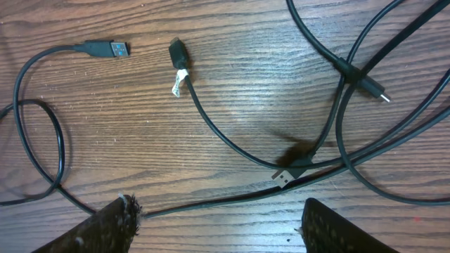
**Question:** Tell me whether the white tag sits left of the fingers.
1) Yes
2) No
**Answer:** 1) Yes

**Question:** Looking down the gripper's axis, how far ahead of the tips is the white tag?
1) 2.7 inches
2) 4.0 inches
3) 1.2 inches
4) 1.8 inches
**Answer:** 2) 4.0 inches

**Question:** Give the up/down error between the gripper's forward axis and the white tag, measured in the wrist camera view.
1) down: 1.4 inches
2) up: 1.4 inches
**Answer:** 2) up: 1.4 inches

